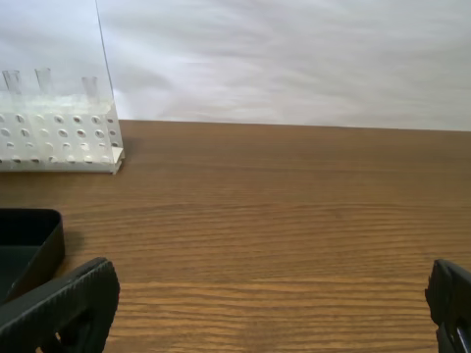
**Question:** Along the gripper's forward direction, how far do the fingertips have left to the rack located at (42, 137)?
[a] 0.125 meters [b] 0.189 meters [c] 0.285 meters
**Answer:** [c] 0.285 meters

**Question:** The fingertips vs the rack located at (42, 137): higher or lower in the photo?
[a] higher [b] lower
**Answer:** [b] lower

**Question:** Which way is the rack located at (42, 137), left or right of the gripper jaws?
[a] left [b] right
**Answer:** [a] left

